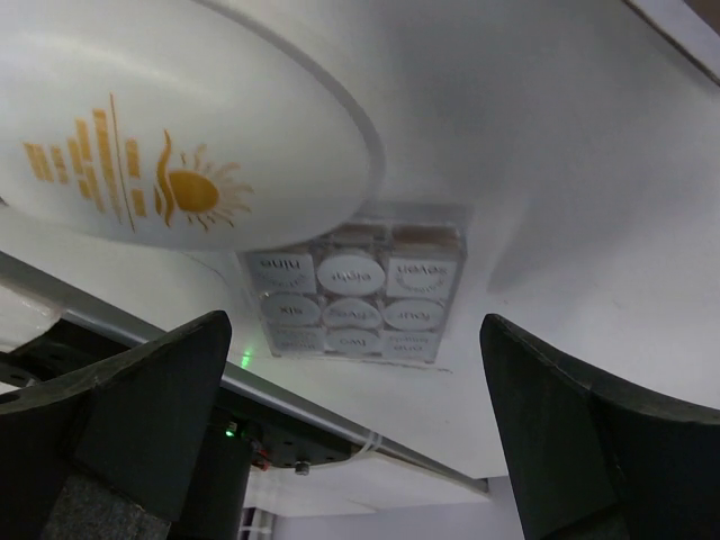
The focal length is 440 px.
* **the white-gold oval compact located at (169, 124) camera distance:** 7.9 centimeters
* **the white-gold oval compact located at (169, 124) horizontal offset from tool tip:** Left by 3.0 centimeters
